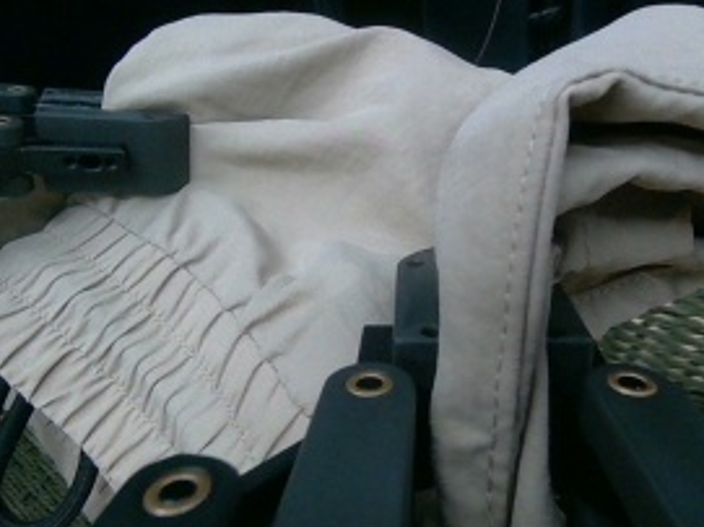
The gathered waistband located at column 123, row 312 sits 13.4 centimeters from the camera.
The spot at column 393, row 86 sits 16.5 centimeters from the camera.
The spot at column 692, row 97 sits 7.4 centimeters from the camera.
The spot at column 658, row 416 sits 6.1 centimeters from the camera.
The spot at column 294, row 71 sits 16.8 centimeters from the camera.
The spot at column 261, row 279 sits 13.8 centimeters from the camera.
